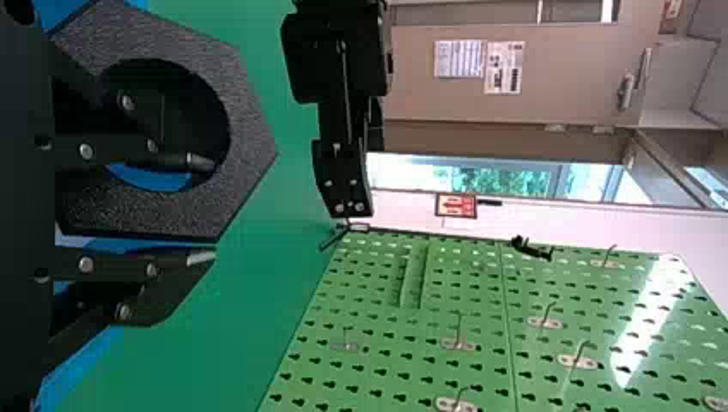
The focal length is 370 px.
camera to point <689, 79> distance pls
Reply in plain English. From the lens, point <689, 79> is about 234.7 centimeters away.
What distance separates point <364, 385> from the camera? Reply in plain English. The camera sees point <364, 385> at a depth of 77.3 centimeters.
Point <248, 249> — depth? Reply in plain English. The camera's distance to point <248, 249> comes out to 66.4 centimeters.
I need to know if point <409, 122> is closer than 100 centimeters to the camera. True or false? False.
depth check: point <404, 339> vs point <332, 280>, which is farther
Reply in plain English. Looking at point <404, 339> and point <332, 280>, the one further back is point <332, 280>.
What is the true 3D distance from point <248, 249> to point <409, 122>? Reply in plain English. Point <248, 249> and point <409, 122> sit about 217.8 centimeters from each other.
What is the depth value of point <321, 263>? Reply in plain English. Along the camera's viewing axis, point <321, 263> is 106.3 centimeters out.
